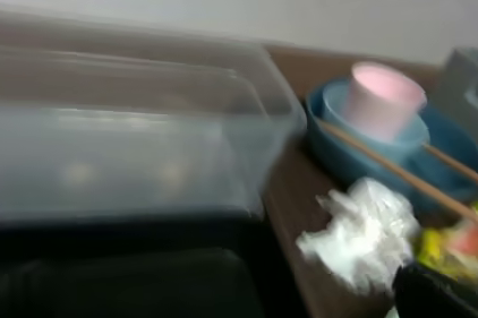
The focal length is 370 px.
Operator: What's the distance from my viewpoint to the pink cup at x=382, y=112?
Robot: 35.3 cm
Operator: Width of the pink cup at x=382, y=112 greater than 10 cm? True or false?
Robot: false
